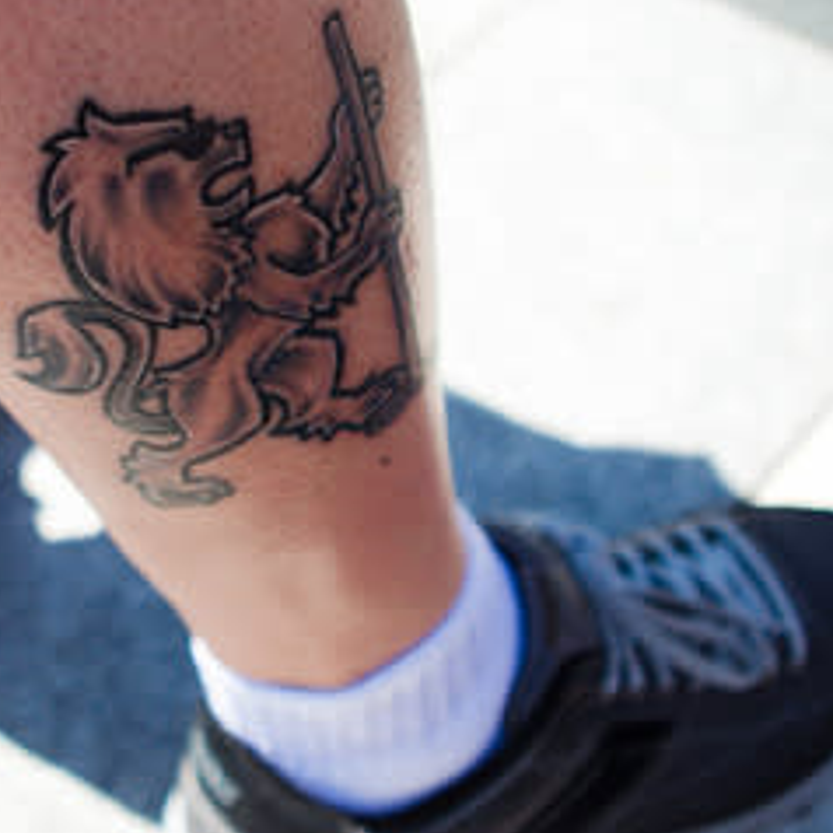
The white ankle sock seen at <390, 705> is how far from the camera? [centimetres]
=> 51.3
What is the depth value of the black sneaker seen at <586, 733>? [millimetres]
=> 555
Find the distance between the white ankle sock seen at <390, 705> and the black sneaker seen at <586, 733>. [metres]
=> 0.088
